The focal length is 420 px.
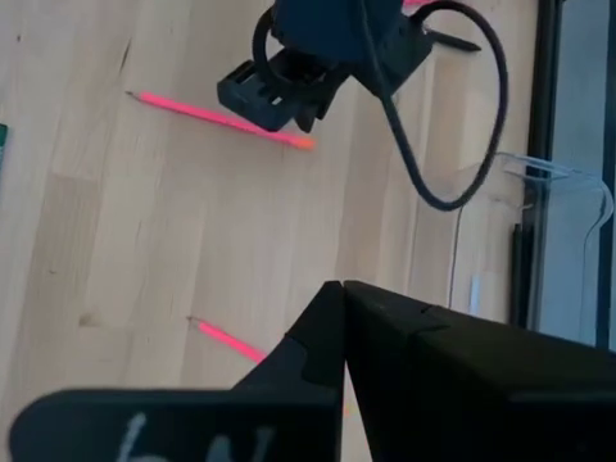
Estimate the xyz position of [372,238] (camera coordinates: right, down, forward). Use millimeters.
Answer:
(71, 8, 467)

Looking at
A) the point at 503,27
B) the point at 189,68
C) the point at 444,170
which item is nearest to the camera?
the point at 189,68

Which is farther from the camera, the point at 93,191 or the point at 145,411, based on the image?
the point at 93,191

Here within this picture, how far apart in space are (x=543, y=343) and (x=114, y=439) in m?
0.054

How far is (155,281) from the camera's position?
38.9 centimetres

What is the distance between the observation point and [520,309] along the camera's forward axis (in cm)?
51.8

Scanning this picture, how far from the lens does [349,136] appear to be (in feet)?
1.520

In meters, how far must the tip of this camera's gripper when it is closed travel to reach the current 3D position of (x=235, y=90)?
0.227

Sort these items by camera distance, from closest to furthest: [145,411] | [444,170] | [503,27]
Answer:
[145,411], [444,170], [503,27]

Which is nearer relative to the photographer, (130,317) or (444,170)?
(130,317)

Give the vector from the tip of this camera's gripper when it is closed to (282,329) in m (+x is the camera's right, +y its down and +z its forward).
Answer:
(-0.033, 0.082, 0.318)

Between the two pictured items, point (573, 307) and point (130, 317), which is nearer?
point (130, 317)

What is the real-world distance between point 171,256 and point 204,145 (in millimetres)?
113

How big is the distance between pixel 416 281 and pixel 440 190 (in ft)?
0.370

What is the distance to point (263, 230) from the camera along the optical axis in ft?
1.396

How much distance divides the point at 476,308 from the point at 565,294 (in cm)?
12.9

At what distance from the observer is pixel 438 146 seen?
1.646ft

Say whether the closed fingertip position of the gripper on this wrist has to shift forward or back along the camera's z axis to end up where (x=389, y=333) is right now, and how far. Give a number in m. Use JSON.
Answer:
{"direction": "back", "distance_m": 0.035}

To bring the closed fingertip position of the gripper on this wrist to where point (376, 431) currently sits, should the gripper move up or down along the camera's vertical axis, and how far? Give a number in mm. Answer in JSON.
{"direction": "down", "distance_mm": 18}

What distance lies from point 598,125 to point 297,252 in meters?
0.471

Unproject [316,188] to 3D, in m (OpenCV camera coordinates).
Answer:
(0.008, -0.046, 0.447)

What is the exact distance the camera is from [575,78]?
1.885ft

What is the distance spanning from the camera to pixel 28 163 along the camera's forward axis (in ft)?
1.175

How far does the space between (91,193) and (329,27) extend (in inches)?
10.65

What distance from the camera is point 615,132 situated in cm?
59.6

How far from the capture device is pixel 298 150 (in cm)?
44.3

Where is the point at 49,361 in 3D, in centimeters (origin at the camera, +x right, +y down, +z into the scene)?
(-22.7, 11.4, 35.5)
